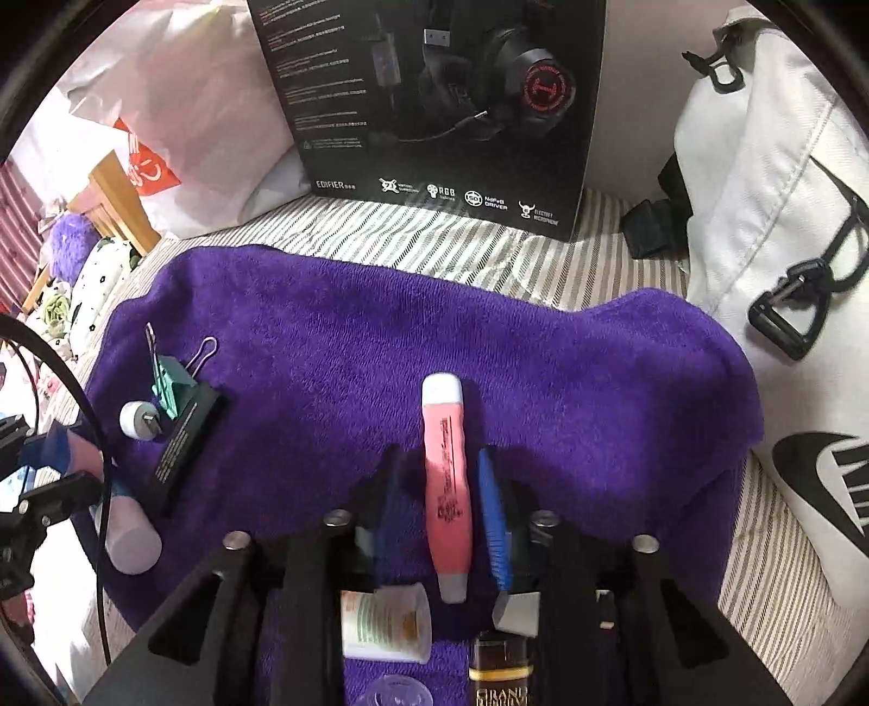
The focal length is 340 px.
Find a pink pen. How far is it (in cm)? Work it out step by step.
Pixel: (448, 478)
Endpoints: (425, 489), (469, 487)
Size in pixels = √((469 - 425)² + (489 - 487)²) = 44 px
Physical size ≈ 1.6 cm
Depth = focal length × physical size / size in pixels = 340 × 1.6 / 44 = 12.4 cm
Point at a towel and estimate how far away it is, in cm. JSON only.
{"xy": [543, 380], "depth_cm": 12.9}
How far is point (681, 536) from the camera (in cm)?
9.1
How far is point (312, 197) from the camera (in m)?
0.249
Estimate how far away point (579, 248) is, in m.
0.191
